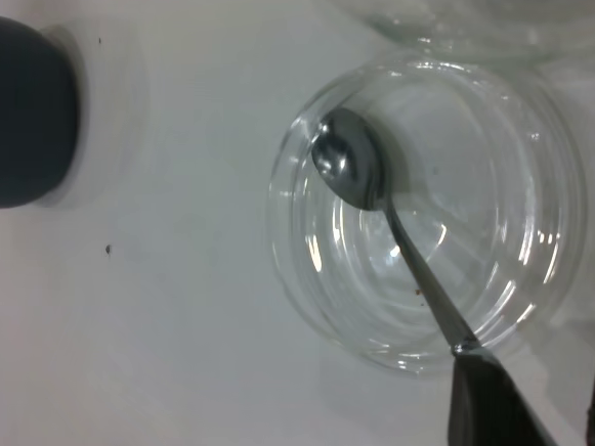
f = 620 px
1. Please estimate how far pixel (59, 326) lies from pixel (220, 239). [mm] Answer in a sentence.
The real-world distance between pixel (59, 326) and pixel (220, 239) is approximately 134 mm.
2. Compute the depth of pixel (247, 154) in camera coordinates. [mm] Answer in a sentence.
The z-distance from the camera to pixel (247, 154) is 224 mm.
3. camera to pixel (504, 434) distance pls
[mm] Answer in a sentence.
The camera is separated from pixel (504, 434) by 93 mm.
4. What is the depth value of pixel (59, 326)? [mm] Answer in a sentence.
The camera is separated from pixel (59, 326) by 320 mm.
